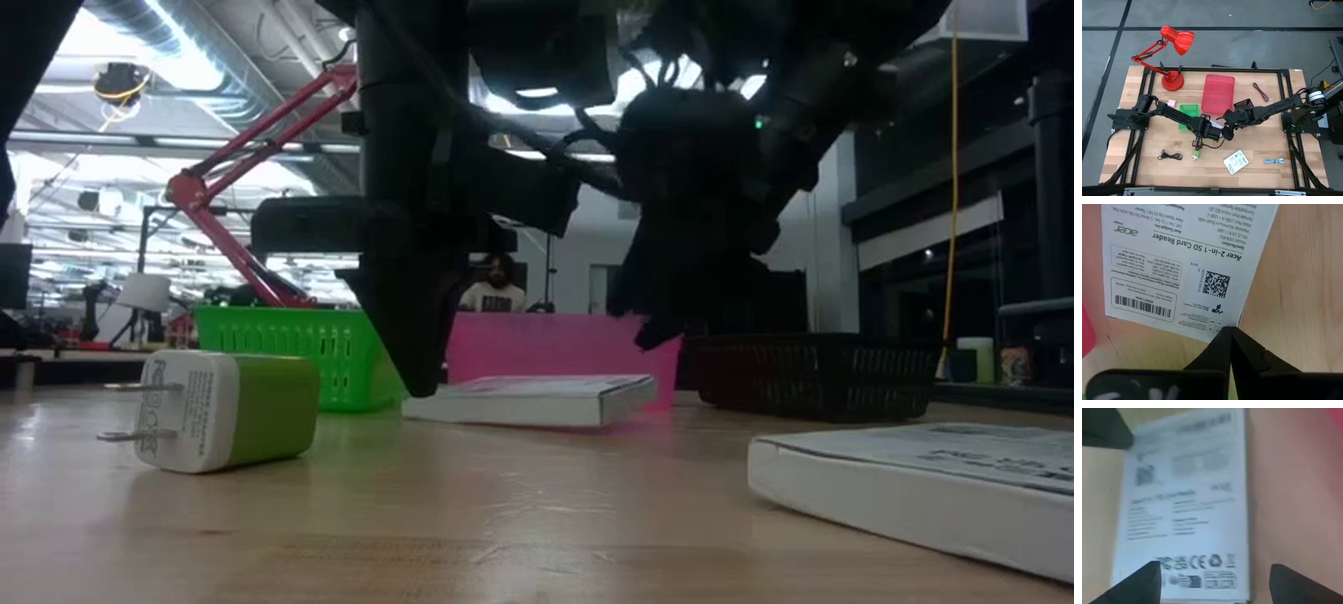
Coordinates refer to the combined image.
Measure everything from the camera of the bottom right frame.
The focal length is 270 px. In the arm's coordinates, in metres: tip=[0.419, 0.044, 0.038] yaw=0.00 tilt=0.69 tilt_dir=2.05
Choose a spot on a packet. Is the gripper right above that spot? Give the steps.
Packet: pixel (1185, 494)
Going straight down, the gripper lands at: (1235, 581)
Offset right in the image ~ -0.027 m
Offset up in the image ~ 0.050 m
Image right, in the arm's axes = (cos(yaw), sin(yaw)) = (cos(0.00), sin(0.00)) = (1.000, 0.000)
Image up, in the arm's axes = (-sin(yaw), cos(yaw)) = (0.000, 1.000)
Move = offset right * image right + offset up * image up = -0.027 * (1.000, 0.000) + 0.050 * (0.000, 1.000) = (-0.027, 0.050) m
Goal = tip + move = (0.419, 0.044) + (-0.027, 0.050) = (0.392, 0.094) m
Length of the move = sqrt((-0.027)**2 + 0.050**2) = 0.057 m
Lined up (within 0.02 m)? 0.057 >= 0.02, so no
